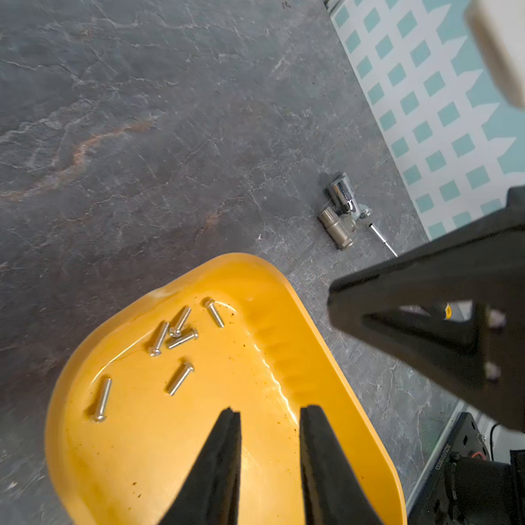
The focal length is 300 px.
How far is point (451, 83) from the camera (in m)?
0.536
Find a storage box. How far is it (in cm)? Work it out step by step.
Pixel: (159, 459)
Edges: (53, 392), (353, 392)
Apparent size = 353 - 53 = 300 px
Physical size ≈ 19.2 cm
Depth = focal length × physical size / apparent size = 300 × 19.2 / 300 = 19.2 cm
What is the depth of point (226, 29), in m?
0.382
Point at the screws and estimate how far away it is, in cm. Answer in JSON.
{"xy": [184, 340], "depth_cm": 22.6}
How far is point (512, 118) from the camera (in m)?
0.486
